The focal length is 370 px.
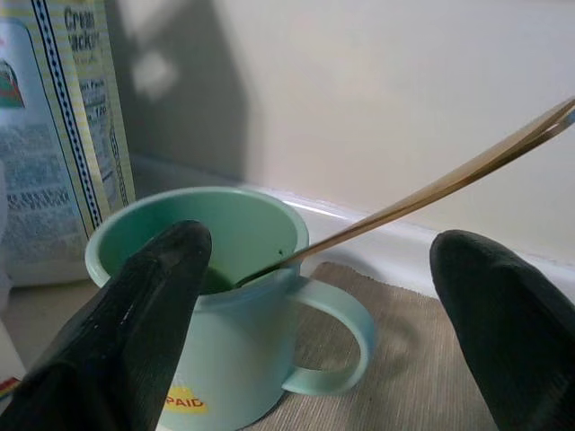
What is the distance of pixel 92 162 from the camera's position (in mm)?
191

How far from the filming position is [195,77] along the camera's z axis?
260mm

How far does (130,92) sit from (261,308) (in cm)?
23.6

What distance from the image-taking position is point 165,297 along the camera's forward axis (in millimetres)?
72

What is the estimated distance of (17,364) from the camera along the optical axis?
15.7cm

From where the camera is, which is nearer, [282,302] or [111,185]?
[282,302]

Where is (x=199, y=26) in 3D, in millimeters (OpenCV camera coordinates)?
(-61, -128, 242)

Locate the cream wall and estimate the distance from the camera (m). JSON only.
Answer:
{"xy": [377, 100], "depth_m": 0.219}

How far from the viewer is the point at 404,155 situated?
0.749ft

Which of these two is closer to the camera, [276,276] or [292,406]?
[276,276]

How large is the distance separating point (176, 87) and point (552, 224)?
0.264 meters

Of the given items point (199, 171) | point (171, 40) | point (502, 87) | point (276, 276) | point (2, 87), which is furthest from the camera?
point (199, 171)

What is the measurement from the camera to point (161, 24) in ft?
0.825

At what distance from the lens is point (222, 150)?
0.921ft

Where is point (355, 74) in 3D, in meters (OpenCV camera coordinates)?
(0.038, -0.086, 0.217)

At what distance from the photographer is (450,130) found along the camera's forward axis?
8.30 inches

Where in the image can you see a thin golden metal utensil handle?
(430, 193)

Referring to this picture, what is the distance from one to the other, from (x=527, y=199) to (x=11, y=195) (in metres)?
0.273

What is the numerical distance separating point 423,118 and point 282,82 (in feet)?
0.301
